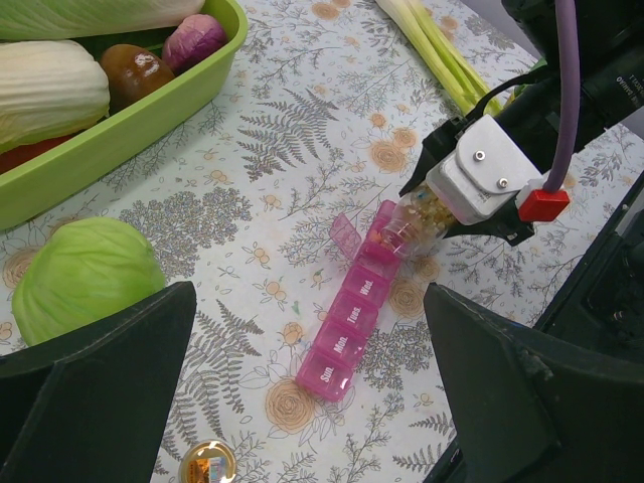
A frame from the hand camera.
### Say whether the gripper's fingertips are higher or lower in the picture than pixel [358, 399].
higher

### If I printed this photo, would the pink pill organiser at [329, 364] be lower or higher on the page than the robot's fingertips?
lower

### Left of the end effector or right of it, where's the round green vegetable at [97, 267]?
left

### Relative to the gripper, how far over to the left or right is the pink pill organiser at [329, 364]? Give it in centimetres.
1.3 cm to the right

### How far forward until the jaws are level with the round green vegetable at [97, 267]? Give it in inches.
about 2.3 in

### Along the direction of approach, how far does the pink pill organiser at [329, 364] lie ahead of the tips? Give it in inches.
about 1.7 in

